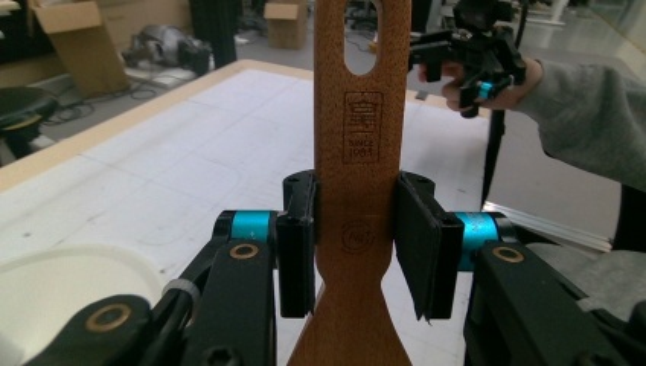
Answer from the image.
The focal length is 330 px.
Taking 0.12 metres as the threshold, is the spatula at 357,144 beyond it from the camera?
No.

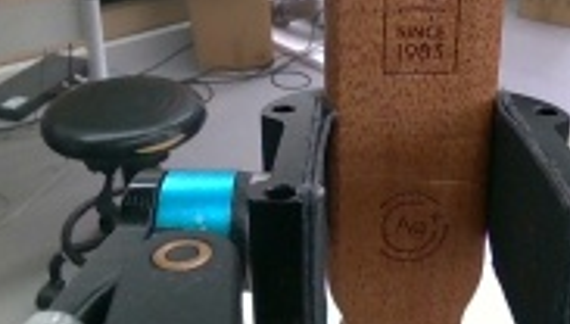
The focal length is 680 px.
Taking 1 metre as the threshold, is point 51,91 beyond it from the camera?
Yes.

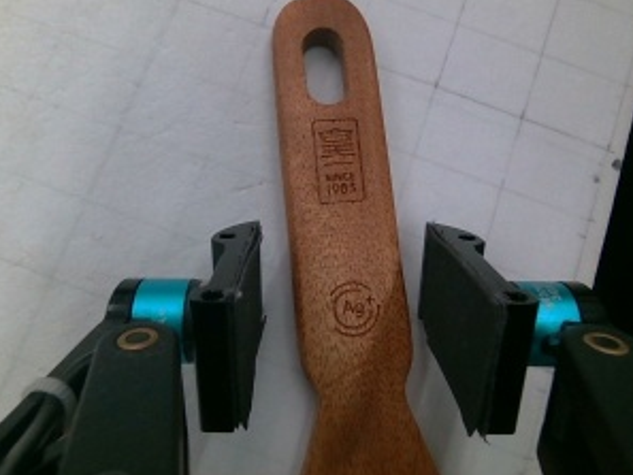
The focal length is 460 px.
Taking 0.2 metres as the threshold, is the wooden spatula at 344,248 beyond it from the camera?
No.

